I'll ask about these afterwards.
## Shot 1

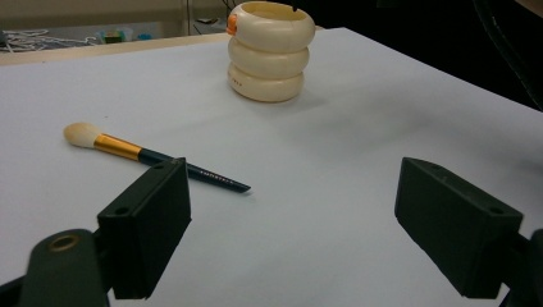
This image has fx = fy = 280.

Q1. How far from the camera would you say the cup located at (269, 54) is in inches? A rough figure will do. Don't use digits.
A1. twelve inches

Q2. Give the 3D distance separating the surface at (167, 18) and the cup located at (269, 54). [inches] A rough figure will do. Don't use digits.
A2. fifty-eight inches

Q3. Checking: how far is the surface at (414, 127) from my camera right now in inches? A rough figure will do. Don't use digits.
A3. fourteen inches

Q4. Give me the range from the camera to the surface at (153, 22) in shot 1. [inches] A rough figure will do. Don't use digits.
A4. sixty inches

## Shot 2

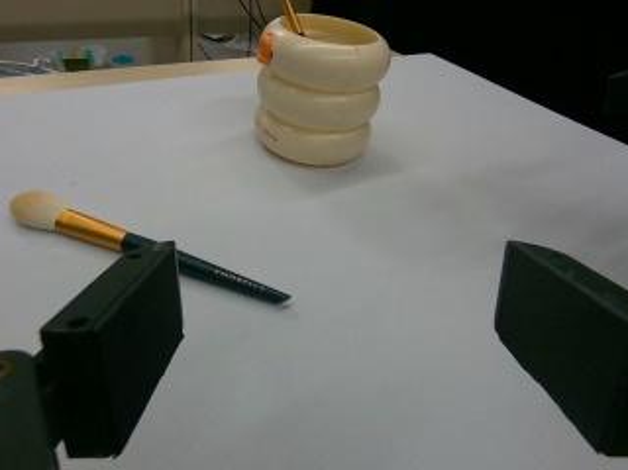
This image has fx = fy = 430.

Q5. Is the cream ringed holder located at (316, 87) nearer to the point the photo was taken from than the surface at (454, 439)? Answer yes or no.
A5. no

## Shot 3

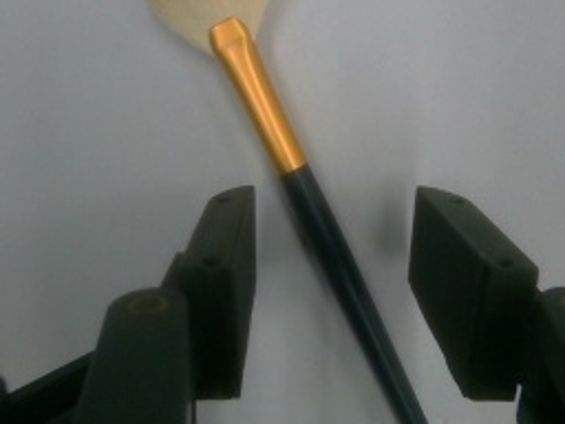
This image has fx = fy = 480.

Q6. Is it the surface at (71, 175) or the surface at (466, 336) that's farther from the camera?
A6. the surface at (71, 175)

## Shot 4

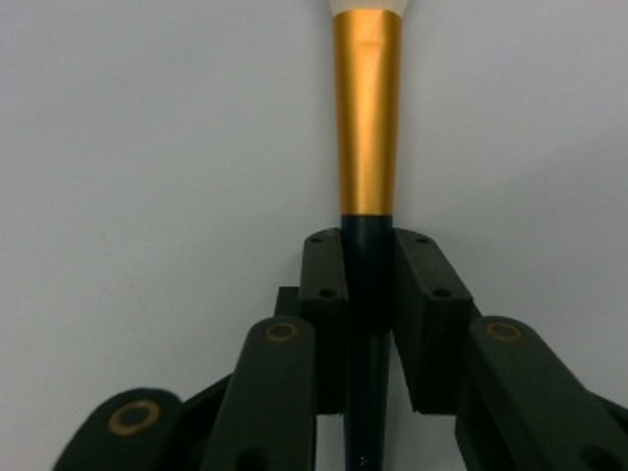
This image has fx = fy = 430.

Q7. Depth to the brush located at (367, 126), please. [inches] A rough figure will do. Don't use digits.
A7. three inches

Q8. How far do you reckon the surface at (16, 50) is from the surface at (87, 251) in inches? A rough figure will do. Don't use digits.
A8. two inches

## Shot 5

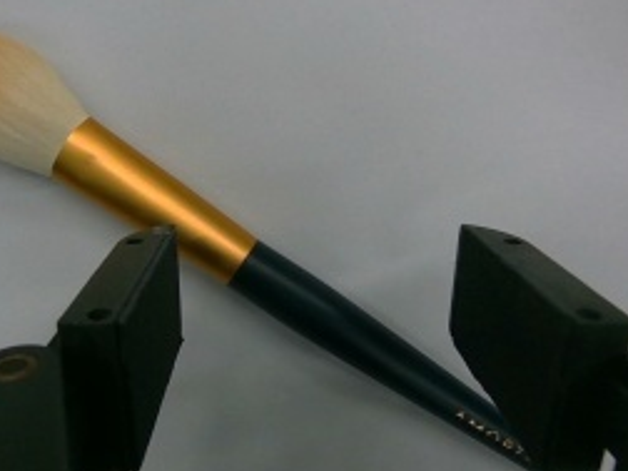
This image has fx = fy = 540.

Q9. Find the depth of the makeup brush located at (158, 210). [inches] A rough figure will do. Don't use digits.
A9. five inches

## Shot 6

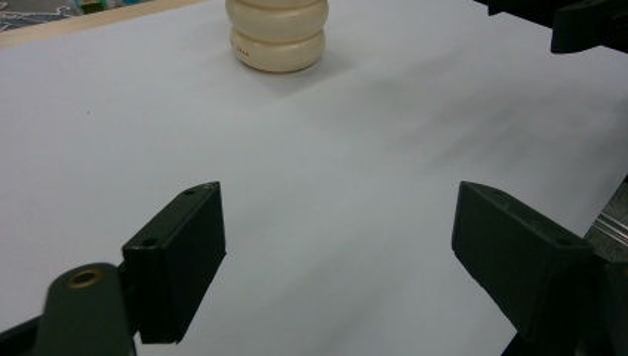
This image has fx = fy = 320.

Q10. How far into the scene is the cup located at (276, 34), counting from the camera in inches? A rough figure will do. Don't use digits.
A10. twelve inches

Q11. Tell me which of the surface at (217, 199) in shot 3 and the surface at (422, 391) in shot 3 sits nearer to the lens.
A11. the surface at (217, 199) in shot 3

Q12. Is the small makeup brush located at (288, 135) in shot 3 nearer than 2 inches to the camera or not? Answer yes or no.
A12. no

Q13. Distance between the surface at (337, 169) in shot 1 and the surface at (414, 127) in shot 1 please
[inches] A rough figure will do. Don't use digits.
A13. six inches

